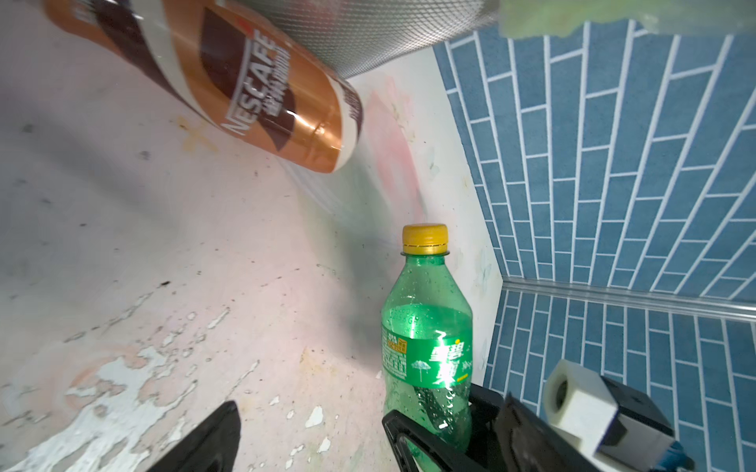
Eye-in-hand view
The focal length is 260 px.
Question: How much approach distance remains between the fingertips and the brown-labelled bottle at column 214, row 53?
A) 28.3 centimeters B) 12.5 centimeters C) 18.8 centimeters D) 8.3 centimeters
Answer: D

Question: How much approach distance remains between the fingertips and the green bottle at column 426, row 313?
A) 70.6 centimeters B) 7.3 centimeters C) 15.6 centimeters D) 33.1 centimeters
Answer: B

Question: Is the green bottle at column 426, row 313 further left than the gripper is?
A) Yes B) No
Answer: B

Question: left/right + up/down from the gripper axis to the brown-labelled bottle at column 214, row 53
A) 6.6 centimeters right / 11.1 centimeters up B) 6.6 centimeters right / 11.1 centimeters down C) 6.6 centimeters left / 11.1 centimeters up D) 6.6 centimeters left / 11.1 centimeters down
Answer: C

